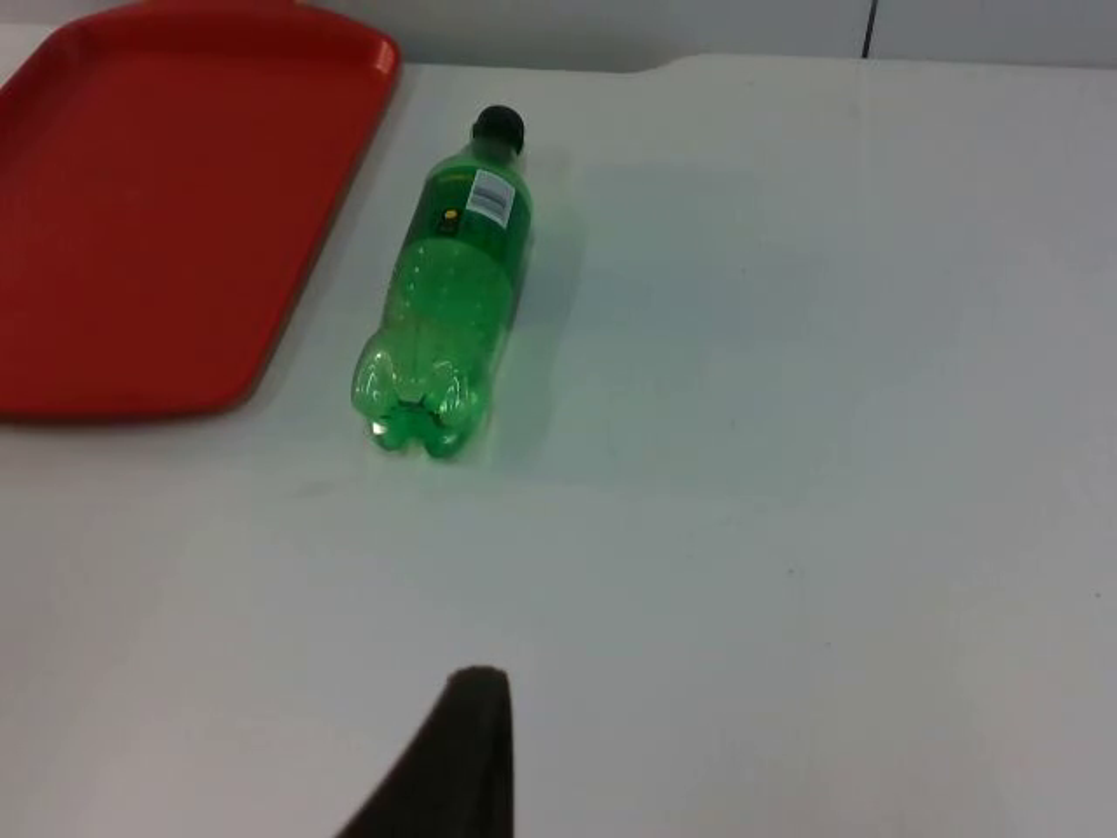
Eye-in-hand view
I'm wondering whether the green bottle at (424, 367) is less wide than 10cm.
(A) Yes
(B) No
A
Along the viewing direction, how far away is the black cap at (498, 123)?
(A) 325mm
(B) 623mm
B
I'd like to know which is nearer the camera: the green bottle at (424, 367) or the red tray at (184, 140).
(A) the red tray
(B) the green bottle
B
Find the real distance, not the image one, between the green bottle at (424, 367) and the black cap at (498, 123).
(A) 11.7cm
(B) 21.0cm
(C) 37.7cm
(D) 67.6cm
B
